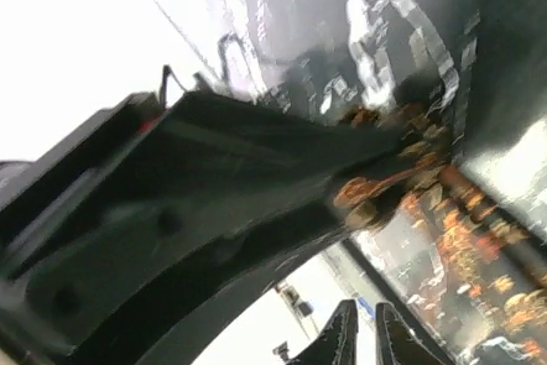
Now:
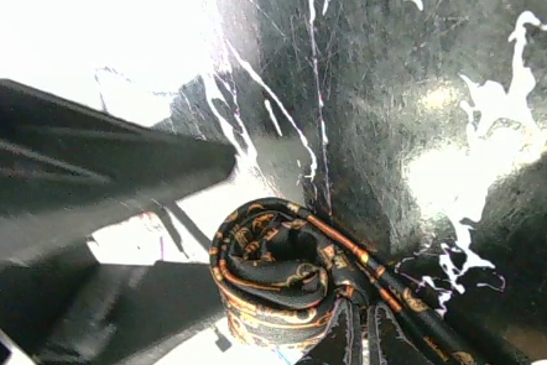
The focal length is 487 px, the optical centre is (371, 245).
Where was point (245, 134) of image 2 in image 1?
[386, 67]
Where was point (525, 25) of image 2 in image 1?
out of view
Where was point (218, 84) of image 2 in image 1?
[369, 20]
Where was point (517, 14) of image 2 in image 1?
out of view
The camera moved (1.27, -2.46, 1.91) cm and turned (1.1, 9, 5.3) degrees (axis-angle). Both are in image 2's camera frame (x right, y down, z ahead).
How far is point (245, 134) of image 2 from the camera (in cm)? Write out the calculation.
In image 1: (386, 67)
Lens distortion: small
Corrected for the turn = (386, 67) rotated by (-1.1, -9, -5.3) degrees = (293, 79)
Disparity in y = 79 - 134 = -55 px
Pixels from centre = 79 - 245 = -166 px
Depth = (focal length * move down - pixels from centre * move ahead) / disparity = (487 * (-2.46) - (-166) * 1.91) / (-55) = (-1198.02 - (-317.06)) / (-55) = -880.96 / (-55) = 16.0 cm
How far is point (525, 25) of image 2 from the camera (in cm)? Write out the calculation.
In image 1: out of view, so can't triangulate
Estimated depth ≈ 5.8 cm
